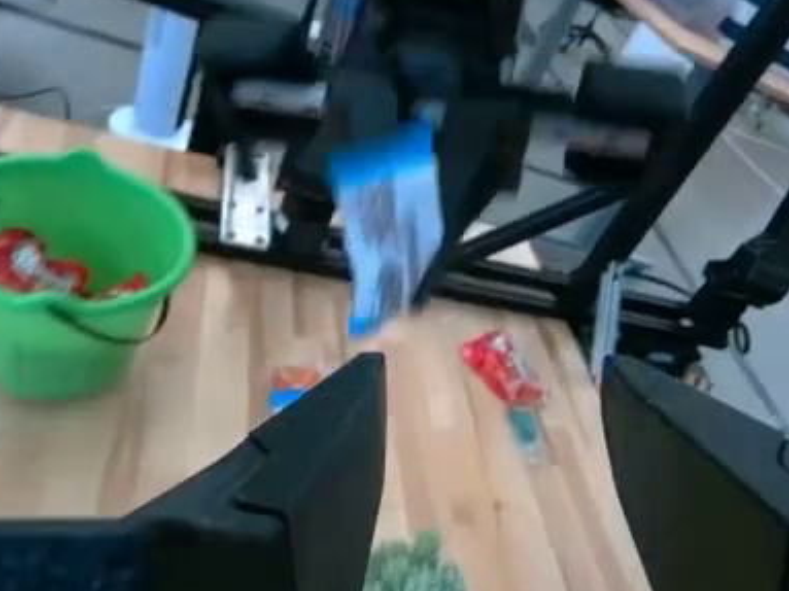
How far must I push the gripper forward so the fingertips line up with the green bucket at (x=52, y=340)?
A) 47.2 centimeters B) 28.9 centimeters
B) 28.9 centimeters

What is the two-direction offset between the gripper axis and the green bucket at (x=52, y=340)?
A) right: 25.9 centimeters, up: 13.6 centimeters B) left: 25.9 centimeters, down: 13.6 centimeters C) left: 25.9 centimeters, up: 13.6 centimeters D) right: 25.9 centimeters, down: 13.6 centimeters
B) left: 25.9 centimeters, down: 13.6 centimeters

